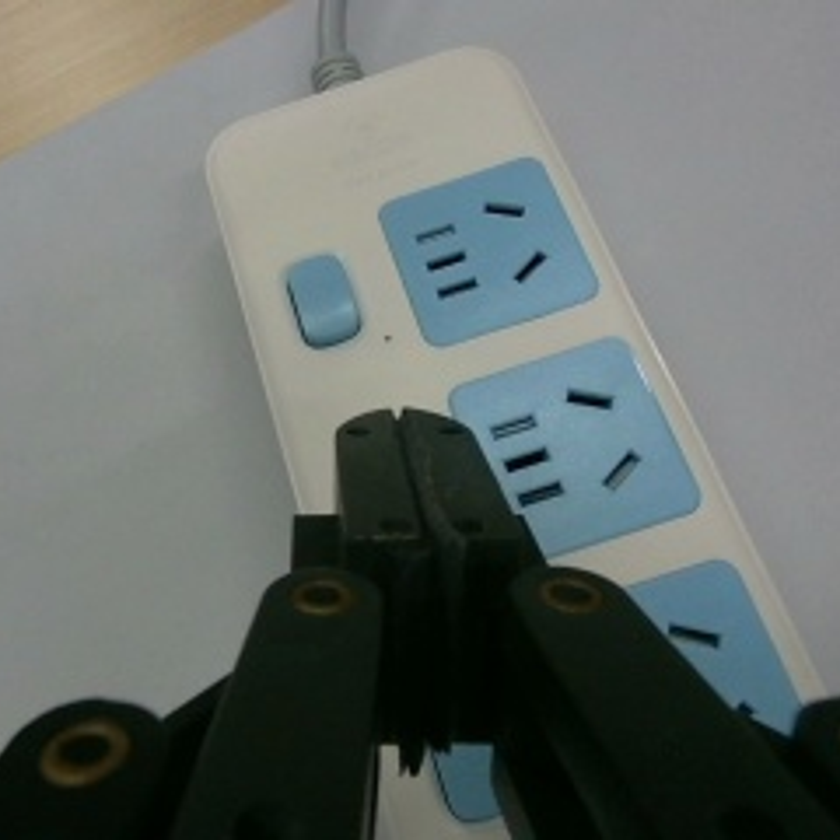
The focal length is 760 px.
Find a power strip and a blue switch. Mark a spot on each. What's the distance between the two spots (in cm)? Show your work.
Power strip: at (435, 299), depth ≈ 14.4 cm
Blue switch: at (327, 316), depth ≈ 14.4 cm
Offset in the image plane ≈ 2.1 cm
Depth offset = 14.4 - 14.4 = 0.0 cm
Distance = √(offset in the image plane² + depth offset²) = √(2.1² + 0.0²) = 2.1 cm
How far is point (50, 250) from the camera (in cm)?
19.7
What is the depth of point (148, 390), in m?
0.179
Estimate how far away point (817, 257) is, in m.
0.170
